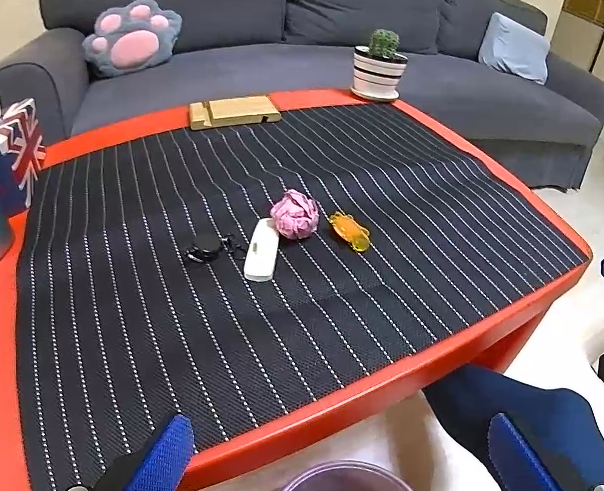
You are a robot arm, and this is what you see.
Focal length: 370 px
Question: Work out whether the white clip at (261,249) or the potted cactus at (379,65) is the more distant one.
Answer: the potted cactus

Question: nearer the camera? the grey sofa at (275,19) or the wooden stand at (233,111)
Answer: the wooden stand

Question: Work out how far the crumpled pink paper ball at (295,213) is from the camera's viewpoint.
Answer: 309mm

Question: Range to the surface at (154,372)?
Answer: 223mm

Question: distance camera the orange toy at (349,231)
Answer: 324mm

